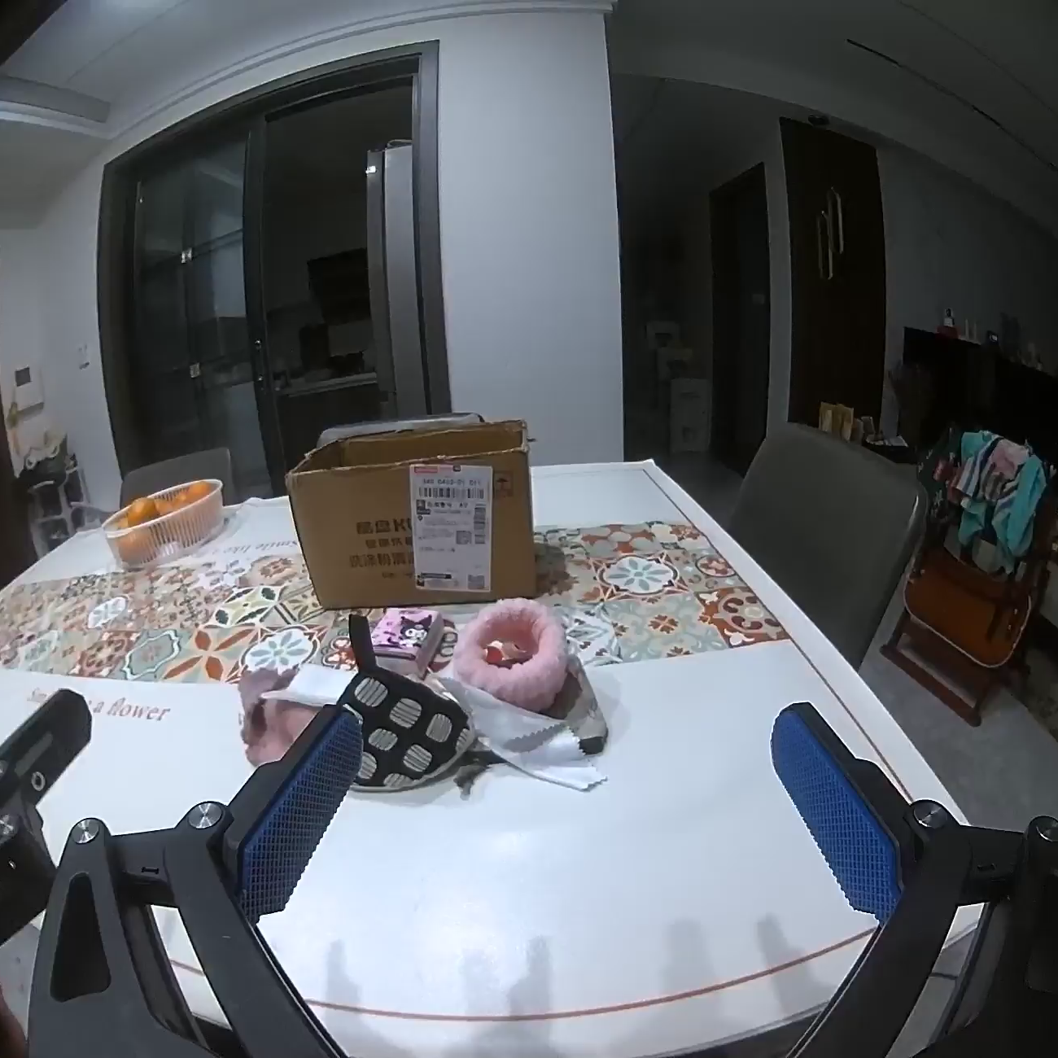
30 millimetres of clearance, enough for the fluffy pink cloth at pixel [518, 622]? True or false? Answer: False.
The small pink tissue pack or the fluffy pink cloth at pixel [518, 622]: which one is nearer the camera? Answer: The fluffy pink cloth.
what is distance of the cardboard box at pixel [405, 516] to the camera
(Unit: millimetres) Spell it out. Answer: Four hundred thirty-four millimetres.
